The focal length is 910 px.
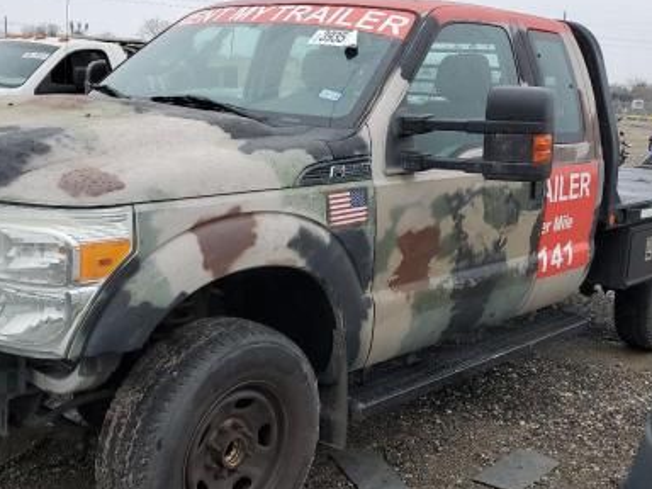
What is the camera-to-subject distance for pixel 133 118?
3404 mm

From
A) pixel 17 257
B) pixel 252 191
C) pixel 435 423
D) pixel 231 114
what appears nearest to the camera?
pixel 17 257

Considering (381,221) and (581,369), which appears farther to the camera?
(581,369)

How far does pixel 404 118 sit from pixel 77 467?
79.0 inches

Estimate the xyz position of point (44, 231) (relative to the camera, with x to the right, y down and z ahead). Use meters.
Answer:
(-0.79, -0.04, 2.52)

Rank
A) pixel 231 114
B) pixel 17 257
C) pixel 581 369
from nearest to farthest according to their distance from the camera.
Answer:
pixel 17 257, pixel 231 114, pixel 581 369

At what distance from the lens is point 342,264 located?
3.35 metres

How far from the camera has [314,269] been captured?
324 centimetres

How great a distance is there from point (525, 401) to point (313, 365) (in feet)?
6.28

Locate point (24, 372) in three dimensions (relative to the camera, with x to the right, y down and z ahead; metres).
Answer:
(-0.93, 0.40, 2.77)

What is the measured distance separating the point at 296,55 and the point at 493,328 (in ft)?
6.27

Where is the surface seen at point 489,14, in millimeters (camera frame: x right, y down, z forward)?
(766, -1077, 4327)

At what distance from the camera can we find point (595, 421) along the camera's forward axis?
16.0ft

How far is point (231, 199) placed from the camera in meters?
2.95

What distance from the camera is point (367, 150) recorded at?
136 inches

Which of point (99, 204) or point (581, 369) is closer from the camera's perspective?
point (99, 204)

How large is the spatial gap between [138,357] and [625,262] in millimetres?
3319

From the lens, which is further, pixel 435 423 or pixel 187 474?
pixel 435 423

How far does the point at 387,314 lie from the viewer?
12.0 ft

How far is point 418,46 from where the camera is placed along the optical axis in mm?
3761

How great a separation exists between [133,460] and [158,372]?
11.2 inches

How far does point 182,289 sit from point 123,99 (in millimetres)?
1568

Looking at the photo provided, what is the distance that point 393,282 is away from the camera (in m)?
3.65
